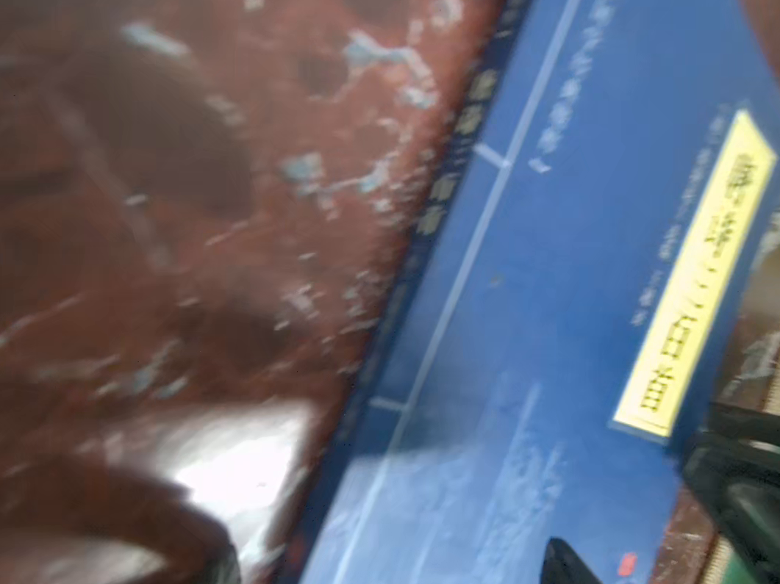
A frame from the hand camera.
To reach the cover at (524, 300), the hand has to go right.
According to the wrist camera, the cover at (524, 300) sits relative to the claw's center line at 0.03m up.
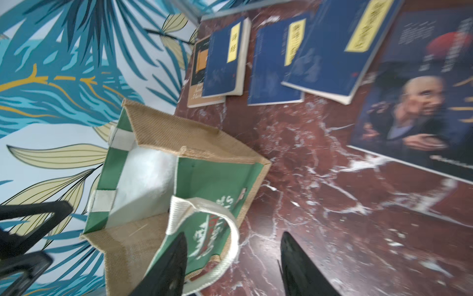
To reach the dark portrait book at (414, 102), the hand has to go right.
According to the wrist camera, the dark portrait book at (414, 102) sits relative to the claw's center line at 0.03m up.
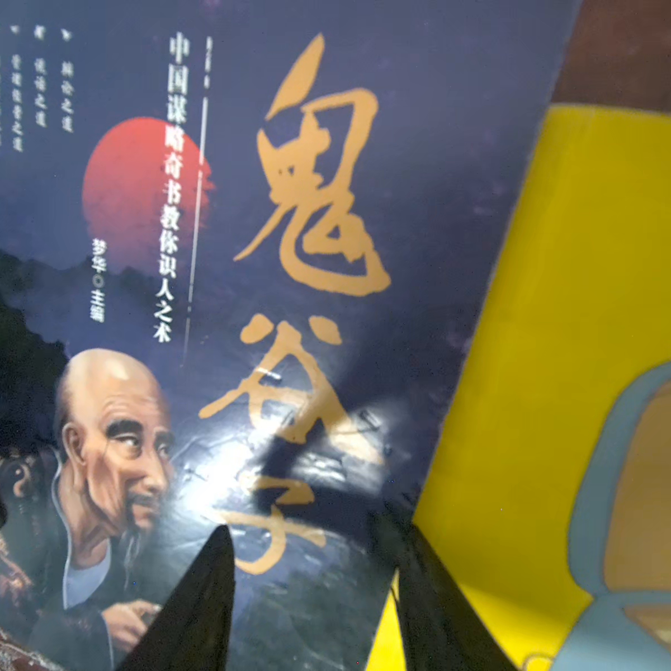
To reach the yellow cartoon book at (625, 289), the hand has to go right.
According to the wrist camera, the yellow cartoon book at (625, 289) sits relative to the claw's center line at 0.06m up.
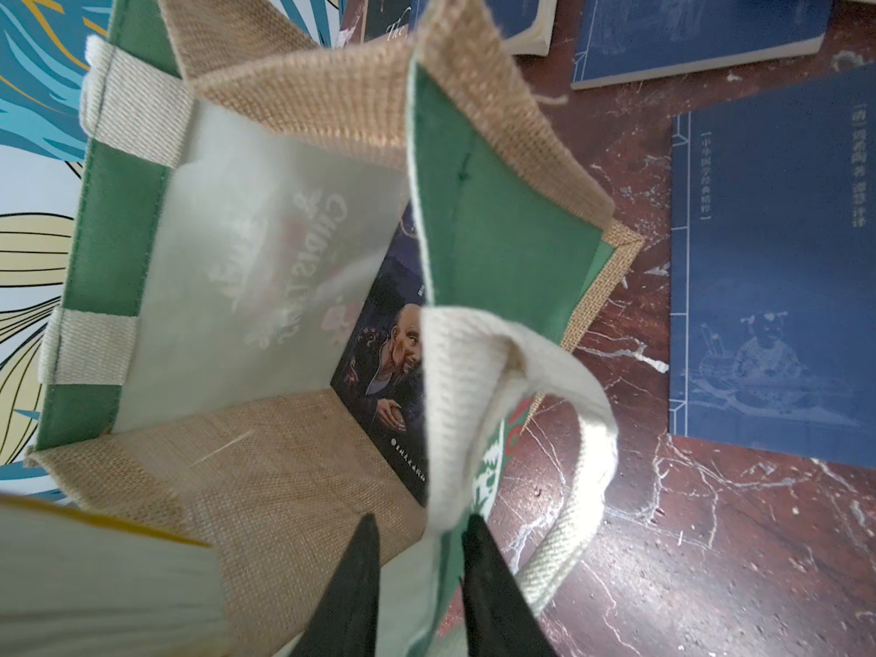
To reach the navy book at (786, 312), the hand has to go right.
